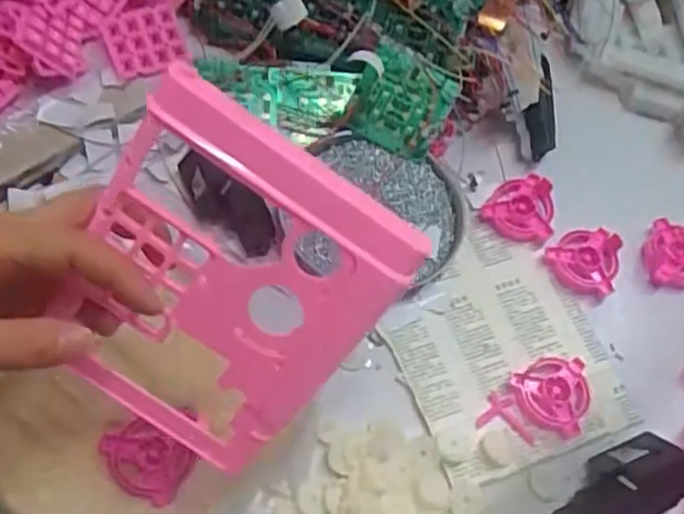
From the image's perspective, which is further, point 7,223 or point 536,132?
point 536,132

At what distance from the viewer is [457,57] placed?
56.4cm

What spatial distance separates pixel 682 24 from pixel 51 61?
535 mm

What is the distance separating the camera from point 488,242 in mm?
556

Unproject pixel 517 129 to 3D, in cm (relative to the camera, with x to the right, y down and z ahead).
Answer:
(14.3, -10.3, 58.8)

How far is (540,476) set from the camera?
0.47m

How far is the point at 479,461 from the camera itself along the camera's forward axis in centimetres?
47.2

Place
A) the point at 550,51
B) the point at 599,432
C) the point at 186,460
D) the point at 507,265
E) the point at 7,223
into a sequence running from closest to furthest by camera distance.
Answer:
1. the point at 7,223
2. the point at 186,460
3. the point at 599,432
4. the point at 507,265
5. the point at 550,51

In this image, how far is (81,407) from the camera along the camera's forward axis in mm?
441

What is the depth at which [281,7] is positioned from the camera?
57.7 centimetres

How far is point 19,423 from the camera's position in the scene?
0.43 m

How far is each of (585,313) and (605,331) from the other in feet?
0.06

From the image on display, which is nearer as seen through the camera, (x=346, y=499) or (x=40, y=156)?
(x=346, y=499)

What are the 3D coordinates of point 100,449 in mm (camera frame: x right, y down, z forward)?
(-145, 115, 434)

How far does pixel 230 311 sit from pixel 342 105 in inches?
11.53

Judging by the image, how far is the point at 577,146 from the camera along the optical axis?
616 mm

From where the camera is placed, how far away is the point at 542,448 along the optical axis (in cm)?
48.2

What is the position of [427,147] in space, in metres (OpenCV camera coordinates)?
(0.066, -0.084, 0.559)

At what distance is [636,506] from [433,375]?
0.15 meters

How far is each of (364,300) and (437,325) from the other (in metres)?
0.22

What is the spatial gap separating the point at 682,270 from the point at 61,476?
457mm

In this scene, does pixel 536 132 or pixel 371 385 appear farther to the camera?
pixel 536 132

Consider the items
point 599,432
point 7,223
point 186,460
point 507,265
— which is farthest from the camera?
point 507,265
